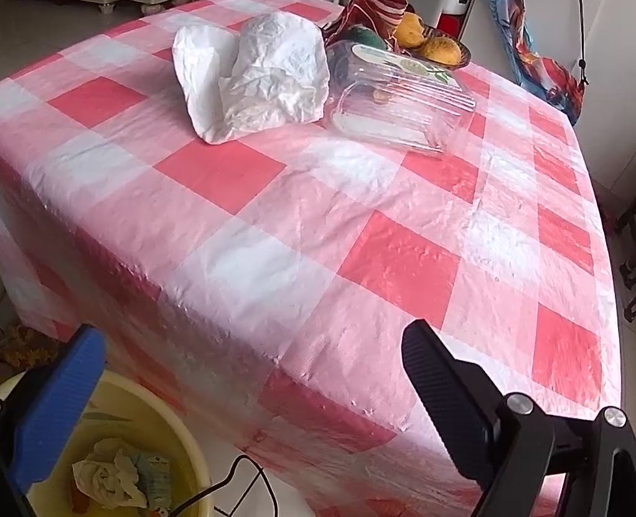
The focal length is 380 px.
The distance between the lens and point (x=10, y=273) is 28 cm.
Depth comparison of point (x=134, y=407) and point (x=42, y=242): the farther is point (x=134, y=407).
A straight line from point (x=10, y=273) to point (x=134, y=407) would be 18 cm long.
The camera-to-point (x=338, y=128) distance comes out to 26 cm.
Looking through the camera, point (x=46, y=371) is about 7 cm away.
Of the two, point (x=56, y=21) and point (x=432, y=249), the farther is point (x=56, y=21).
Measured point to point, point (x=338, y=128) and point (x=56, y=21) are 187 cm apart.
